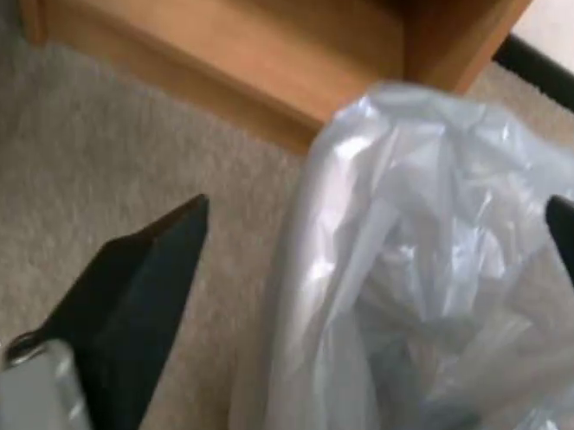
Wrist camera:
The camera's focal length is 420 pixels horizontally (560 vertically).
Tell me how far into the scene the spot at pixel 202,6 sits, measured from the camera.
17.6 inches
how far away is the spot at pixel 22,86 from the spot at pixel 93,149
3.1 inches
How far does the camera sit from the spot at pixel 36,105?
16.4 inches
